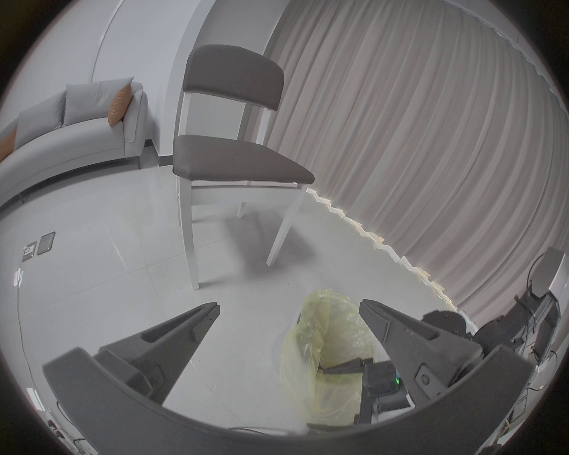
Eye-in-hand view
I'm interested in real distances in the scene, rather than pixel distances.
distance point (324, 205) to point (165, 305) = 1442 mm
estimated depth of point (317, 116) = 1350 mm
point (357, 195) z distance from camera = 1315 mm
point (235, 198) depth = 358 mm
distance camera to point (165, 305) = 402 mm
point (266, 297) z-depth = 568 mm
